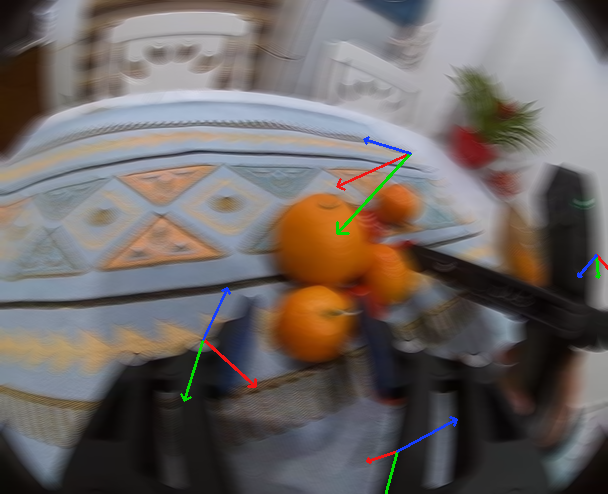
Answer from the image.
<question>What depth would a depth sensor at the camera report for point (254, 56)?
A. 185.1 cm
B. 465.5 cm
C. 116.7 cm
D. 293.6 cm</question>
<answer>C.</answer>
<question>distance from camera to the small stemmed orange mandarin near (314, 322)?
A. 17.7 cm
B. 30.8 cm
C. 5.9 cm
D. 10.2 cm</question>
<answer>D.</answer>
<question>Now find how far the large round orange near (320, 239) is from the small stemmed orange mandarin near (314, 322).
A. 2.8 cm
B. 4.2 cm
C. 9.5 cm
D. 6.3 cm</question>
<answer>B.</answer>
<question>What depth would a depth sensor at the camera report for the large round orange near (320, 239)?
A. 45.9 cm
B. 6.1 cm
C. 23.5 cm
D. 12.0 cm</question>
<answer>D.</answer>
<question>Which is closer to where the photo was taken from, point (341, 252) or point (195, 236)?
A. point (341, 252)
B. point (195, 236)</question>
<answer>A.</answer>
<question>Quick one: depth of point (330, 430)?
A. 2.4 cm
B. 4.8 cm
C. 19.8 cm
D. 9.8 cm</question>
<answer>D.</answer>
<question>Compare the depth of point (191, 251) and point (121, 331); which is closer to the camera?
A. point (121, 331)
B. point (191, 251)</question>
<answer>A.</answer>
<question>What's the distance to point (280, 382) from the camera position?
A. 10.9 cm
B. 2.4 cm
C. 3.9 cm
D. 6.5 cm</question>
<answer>A.</answer>
